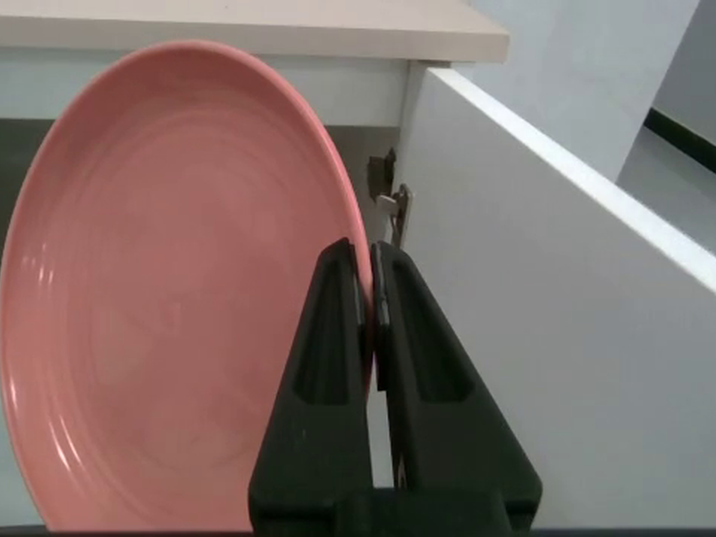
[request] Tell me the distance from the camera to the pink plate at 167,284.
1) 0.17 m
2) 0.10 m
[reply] 1)
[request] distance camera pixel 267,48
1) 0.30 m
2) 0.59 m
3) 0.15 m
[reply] 1)
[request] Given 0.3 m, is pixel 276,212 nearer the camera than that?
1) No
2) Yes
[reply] 2)
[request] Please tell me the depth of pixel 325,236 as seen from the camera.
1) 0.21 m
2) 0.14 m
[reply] 2)
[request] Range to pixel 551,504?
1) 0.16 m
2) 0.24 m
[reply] 2)
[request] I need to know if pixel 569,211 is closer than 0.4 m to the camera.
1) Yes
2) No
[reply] 1)
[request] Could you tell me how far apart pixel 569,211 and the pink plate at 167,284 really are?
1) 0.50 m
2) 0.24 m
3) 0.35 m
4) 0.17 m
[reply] 4)
